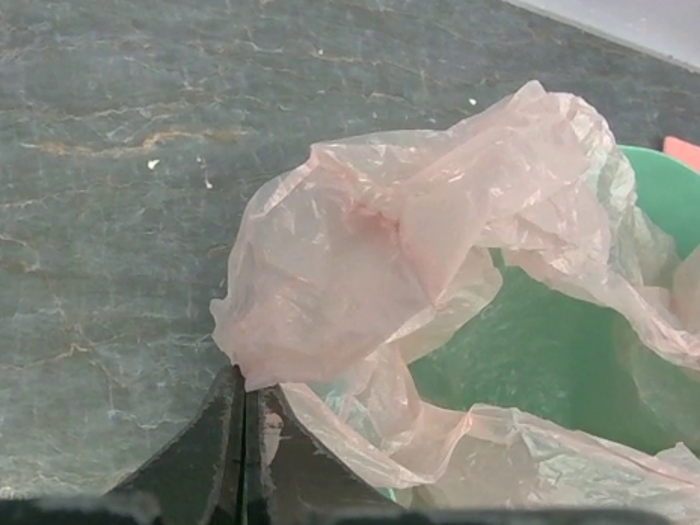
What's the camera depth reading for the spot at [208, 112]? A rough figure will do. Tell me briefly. Close to 22 in.
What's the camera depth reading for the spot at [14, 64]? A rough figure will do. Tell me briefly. Close to 20 in.
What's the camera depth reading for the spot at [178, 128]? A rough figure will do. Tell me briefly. Close to 21 in.
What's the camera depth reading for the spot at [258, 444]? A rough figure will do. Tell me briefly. Close to 4 in.
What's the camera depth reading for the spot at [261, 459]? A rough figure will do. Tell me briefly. Close to 4 in.
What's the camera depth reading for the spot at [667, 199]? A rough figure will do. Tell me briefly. Close to 13 in.
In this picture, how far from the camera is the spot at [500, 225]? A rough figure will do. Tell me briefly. 9 in, roughly.
